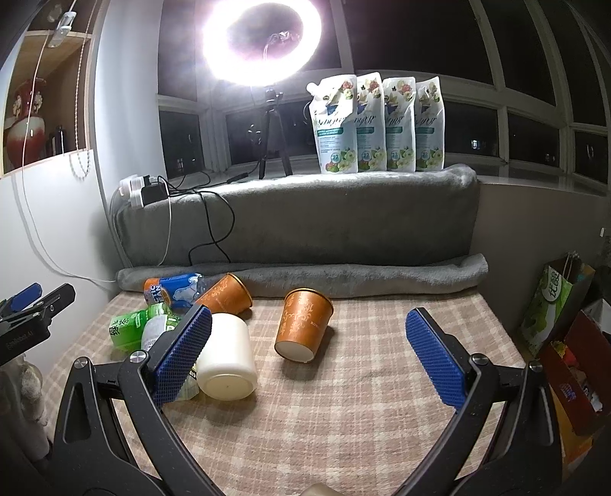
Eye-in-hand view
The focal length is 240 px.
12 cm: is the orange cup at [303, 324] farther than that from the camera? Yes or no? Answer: Yes.
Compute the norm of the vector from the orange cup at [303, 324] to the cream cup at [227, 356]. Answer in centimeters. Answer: Roughly 10.4 cm in a straight line.
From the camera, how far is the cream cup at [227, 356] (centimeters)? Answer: Its depth is about 22.4 cm.
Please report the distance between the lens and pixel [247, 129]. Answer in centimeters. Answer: Its depth is about 114.0 cm.
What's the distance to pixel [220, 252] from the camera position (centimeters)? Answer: It's roughly 46.5 cm from the lens.
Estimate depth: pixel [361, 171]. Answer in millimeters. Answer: It's about 494 mm away.
